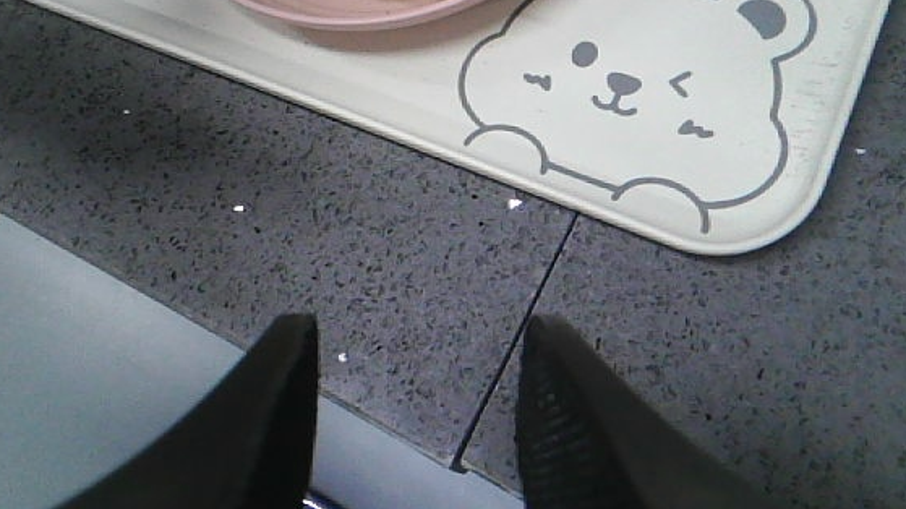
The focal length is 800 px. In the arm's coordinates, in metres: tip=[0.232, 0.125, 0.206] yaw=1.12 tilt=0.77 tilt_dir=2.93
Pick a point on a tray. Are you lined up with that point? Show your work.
Tray: at (662, 85)
Going straight down, the gripper lands at: (513, 428)
Offset right in the image: about 0.055 m
Offset up in the image: about 0.114 m
Image right, in the arm's axes = (cos(yaw), sin(yaw)) = (cos(1.12), sin(1.12)) = (0.436, 0.900)
Image up, in the arm's axes = (-sin(yaw), cos(yaw)) = (-0.900, 0.436)
Move = offset right * image right + offset up * image up = 0.055 * (0.436, 0.900) + 0.114 * (-0.900, 0.436) = (-0.079, 0.099) m
New position = tip + move = (0.232, 0.125) + (-0.079, 0.099) = (0.153, 0.224) m
Length of the move = sqrt((-0.079)^2 + 0.099^2) = 0.127 m
Lined up (within 0.02 m)? 0.127 >= 0.02, so no
